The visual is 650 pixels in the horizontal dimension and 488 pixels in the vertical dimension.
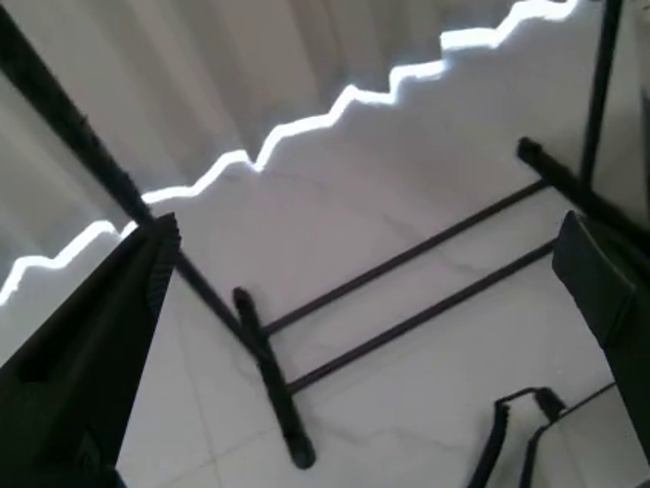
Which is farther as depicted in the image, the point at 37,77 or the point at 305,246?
the point at 305,246

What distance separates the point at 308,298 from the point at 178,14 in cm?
67.8

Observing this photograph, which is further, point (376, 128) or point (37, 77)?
point (376, 128)

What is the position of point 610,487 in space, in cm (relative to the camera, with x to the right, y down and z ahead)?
(29.1, 24.8, 50.6)

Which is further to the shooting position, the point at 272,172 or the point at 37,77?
the point at 272,172

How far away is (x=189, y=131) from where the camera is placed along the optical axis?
131.0 cm

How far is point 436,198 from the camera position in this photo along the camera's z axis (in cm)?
114.4

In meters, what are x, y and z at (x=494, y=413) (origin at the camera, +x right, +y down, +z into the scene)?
(0.278, 0.278, 0.821)

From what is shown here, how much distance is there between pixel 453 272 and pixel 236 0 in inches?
30.11

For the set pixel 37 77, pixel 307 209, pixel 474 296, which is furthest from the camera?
pixel 307 209

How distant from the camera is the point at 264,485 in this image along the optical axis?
0.848m

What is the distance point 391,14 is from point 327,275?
2.323 ft

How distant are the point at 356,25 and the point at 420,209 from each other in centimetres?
50.9

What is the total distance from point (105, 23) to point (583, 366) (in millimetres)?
1123

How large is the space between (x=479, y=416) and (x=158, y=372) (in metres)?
0.635

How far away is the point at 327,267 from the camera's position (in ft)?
3.620

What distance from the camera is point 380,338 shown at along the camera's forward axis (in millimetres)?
960

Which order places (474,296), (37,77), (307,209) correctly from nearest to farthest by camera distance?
(37,77) < (474,296) < (307,209)

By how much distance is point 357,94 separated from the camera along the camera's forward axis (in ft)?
4.615

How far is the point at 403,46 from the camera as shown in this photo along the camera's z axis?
1.370 m

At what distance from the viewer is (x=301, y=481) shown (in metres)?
0.837

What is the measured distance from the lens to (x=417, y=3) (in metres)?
1.286

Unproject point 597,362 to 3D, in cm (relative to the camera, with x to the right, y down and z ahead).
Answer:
(45.3, 19.8, 82.9)
